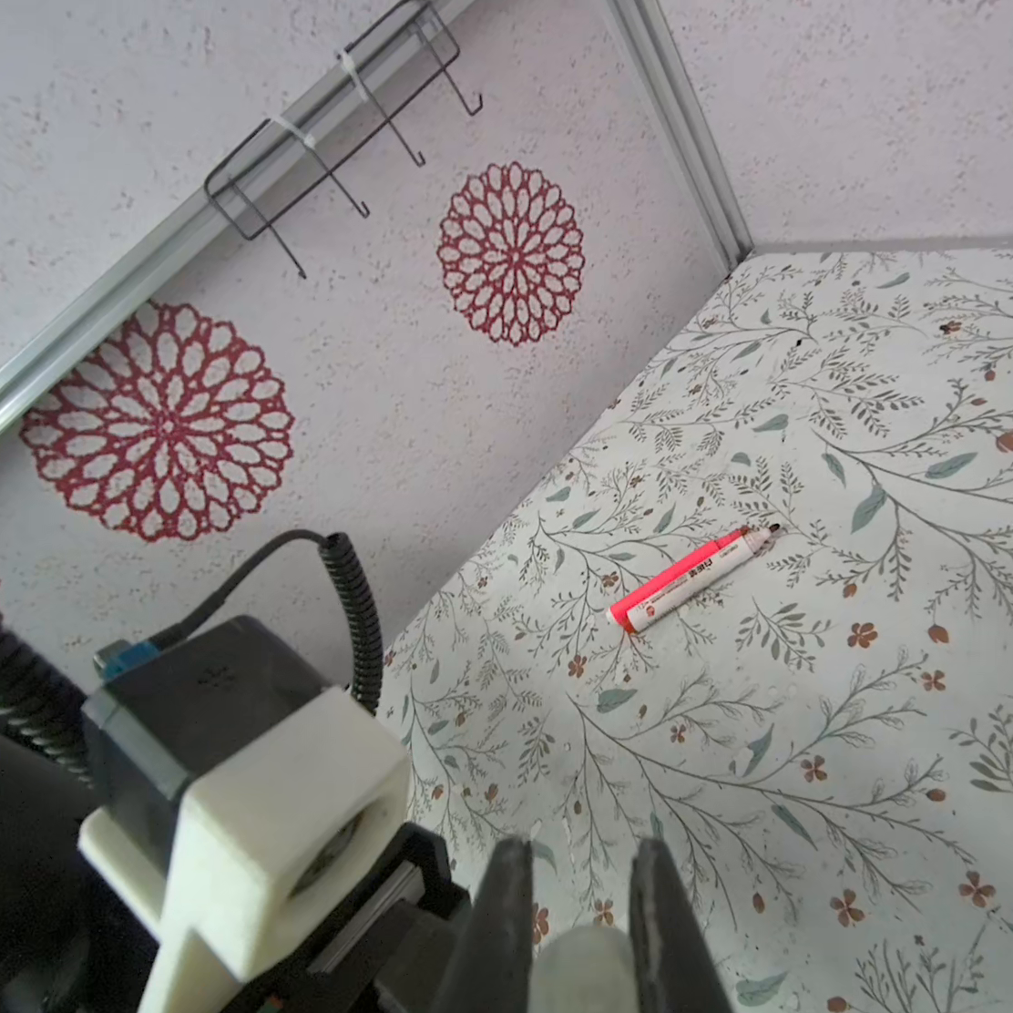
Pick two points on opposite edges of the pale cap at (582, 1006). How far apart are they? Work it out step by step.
True size ≈ 1.1 cm
Edges: (527, 1006), (638, 1006)
Size in pixels = 638 − 527 = 111 px
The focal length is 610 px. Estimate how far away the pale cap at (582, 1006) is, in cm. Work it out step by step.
Distance = focal length × true size / size in pixels = 610 × 1.1 / 111 = 6.0 cm
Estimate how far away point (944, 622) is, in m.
0.336
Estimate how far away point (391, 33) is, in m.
0.525
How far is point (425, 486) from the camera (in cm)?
69.5
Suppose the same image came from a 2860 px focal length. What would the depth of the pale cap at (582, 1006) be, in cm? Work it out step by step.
Distance = focal length × true size / size in pixels = 2860 × 1.1 / 111 = 28.3 cm
